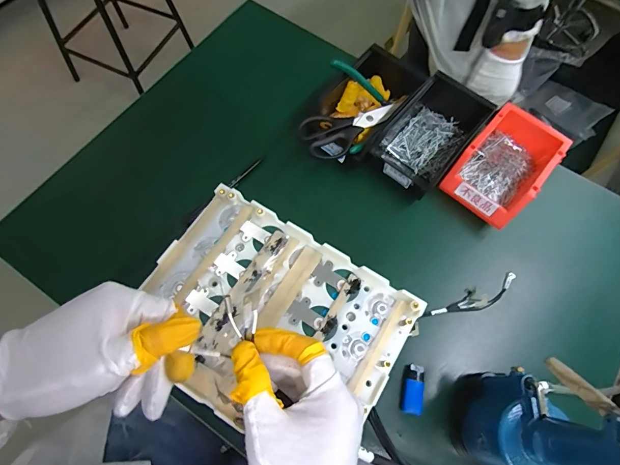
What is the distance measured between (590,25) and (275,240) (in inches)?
91.00

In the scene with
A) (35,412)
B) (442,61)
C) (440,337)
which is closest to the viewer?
(35,412)

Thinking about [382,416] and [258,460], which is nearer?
[258,460]

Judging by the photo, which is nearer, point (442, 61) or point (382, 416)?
point (382, 416)

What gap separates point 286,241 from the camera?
1.210ft

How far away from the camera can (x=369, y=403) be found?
1.041 ft

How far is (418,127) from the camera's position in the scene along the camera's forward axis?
0.605 metres

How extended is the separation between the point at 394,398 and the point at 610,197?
0.461m

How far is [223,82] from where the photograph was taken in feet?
2.100

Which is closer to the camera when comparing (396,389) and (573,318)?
(396,389)

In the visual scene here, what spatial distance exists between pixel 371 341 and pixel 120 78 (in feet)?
6.096

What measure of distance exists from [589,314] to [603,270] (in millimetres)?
72

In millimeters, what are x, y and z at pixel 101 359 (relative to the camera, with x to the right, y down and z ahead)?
(-124, 75, 222)

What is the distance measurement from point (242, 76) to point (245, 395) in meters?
0.555

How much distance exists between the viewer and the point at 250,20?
2.148 ft

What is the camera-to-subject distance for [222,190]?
381mm

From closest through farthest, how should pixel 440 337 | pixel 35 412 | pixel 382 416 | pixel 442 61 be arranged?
pixel 35 412
pixel 382 416
pixel 440 337
pixel 442 61

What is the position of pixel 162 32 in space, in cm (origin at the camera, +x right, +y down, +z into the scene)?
(-70.8, -95.9, 178.7)

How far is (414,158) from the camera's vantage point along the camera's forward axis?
1.929 feet

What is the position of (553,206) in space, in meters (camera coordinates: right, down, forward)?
(0.374, -0.040, 0.575)

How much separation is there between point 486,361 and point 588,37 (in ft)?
7.148

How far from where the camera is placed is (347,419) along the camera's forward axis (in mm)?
241

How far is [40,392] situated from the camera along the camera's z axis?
0.214 metres
